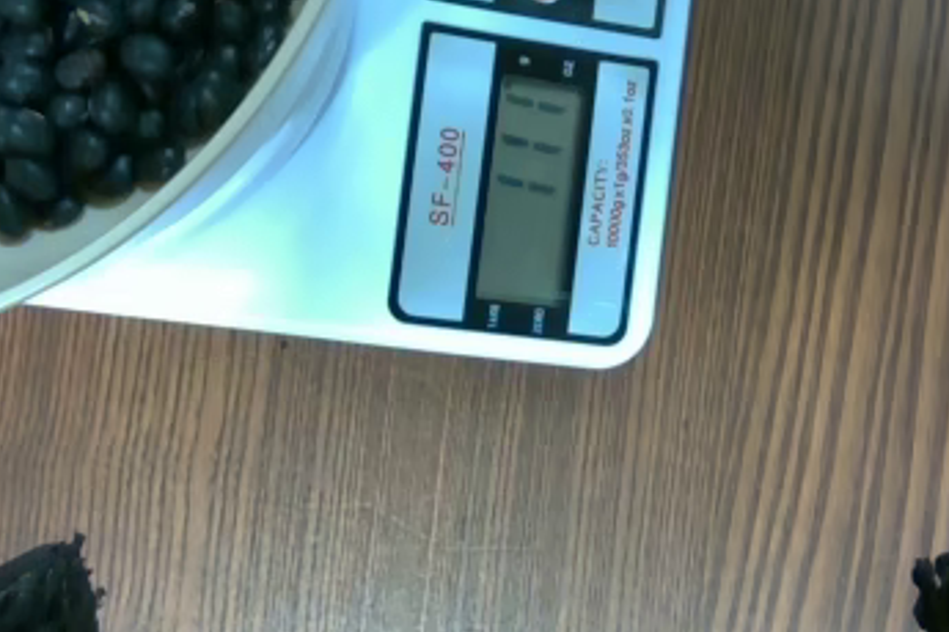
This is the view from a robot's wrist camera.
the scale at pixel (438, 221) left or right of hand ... Left
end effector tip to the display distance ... 4.6 inches
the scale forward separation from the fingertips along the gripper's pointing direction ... 4.6 inches
